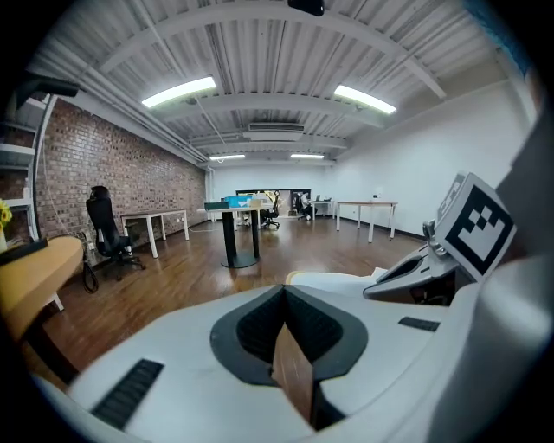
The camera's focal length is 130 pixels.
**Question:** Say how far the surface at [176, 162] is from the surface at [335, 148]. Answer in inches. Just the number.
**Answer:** 234.6

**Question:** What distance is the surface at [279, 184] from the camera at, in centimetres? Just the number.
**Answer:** 576.6

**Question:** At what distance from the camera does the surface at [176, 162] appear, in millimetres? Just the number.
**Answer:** 3343

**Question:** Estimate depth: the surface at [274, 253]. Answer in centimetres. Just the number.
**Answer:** 205.9

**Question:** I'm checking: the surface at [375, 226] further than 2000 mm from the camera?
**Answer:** yep

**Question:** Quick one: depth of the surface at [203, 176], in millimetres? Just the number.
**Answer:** 5444

